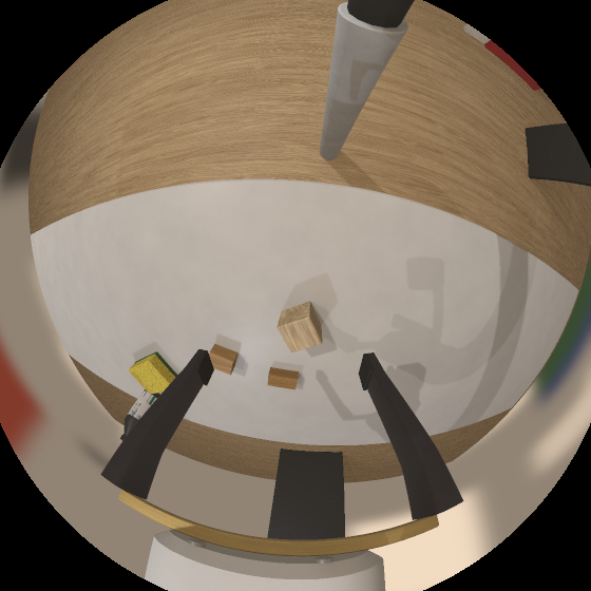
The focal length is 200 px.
As seen in the photo, which lies farther from the camera: the bottle at [138, 411] or point [230, 306]? Tell me briefly.
Answer:
The farther one is the bottle at [138, 411].
As seen in the photo, which lies farther from the camera: point [280, 459] or point [468, 312]? Tell me briefly.
Answer:
The farther one is point [280, 459].
As seen in the photo, which lies farther from the camera: the block at [223, 359] or point [241, 263]? Tell me briefly.
Answer:
The farther one is the block at [223, 359].
